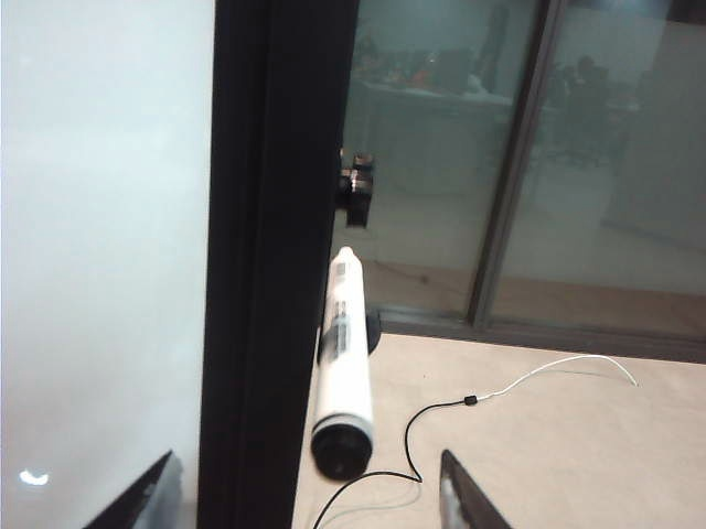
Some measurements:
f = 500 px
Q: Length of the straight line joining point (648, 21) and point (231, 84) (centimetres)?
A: 169.7 cm
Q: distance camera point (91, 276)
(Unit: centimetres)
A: 16.3 cm
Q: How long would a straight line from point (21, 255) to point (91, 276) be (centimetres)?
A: 2.2 cm
